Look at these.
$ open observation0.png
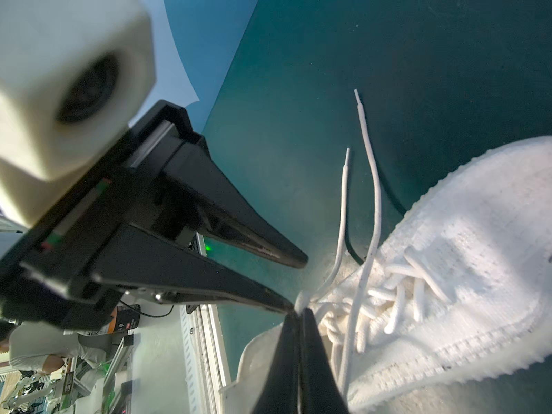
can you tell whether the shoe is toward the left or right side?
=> right
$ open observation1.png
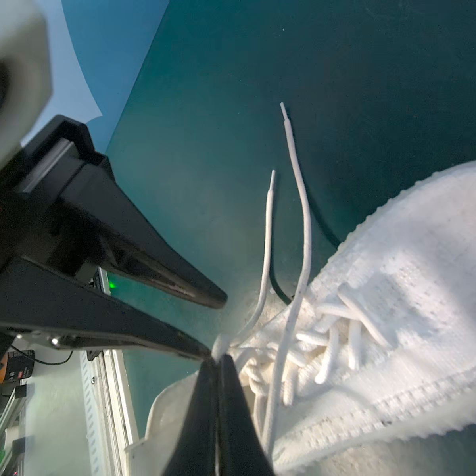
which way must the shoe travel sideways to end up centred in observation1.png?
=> left
